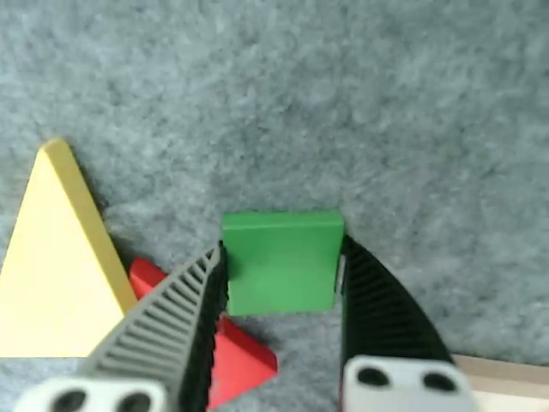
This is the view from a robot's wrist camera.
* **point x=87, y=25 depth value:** 83 millimetres
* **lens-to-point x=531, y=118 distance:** 94 millimetres
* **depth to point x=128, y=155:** 100 millimetres
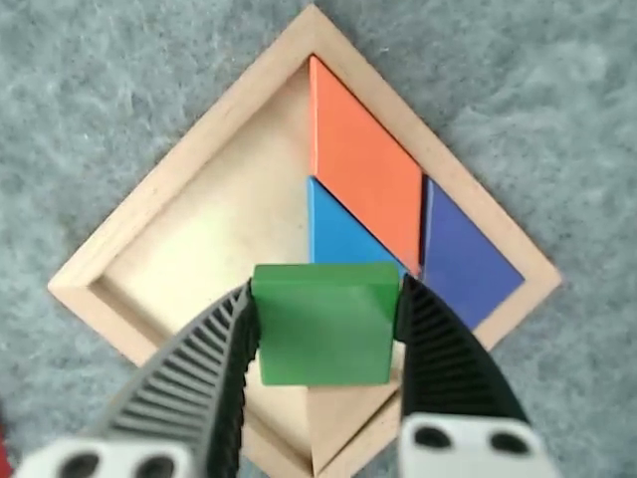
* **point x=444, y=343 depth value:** 98 millimetres
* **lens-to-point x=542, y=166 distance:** 154 millimetres
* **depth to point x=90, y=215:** 150 millimetres
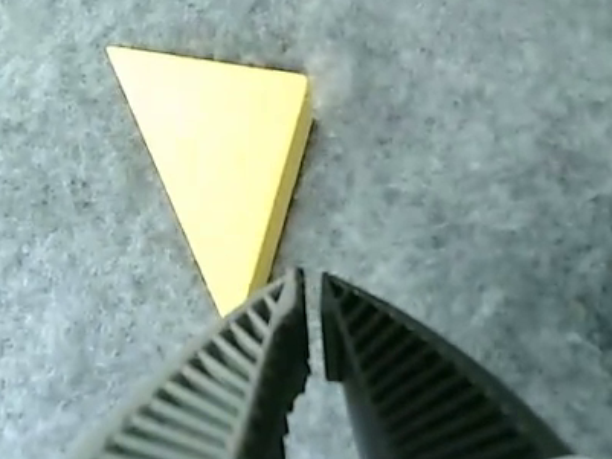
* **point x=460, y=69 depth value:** 159 millimetres
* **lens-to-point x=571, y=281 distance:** 141 millimetres
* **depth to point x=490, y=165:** 152 millimetres
